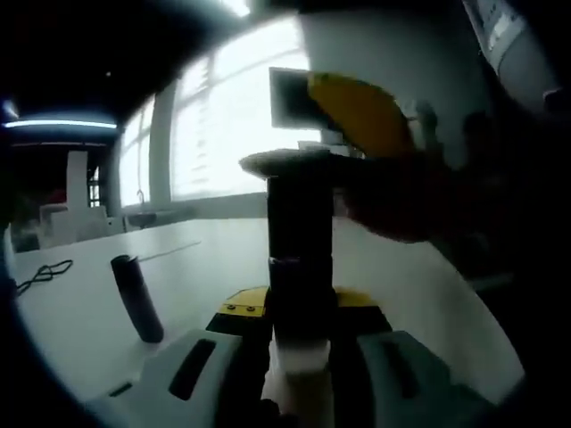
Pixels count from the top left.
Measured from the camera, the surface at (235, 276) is 0.9ft away.
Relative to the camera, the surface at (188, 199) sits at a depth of 6.0ft.
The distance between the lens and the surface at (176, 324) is 0.5ft.
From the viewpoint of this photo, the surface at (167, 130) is 6.4ft away.
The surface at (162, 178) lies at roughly 6.6ft from the camera.
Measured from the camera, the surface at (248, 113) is 4.8ft away.
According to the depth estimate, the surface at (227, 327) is 0.2ft from the camera.
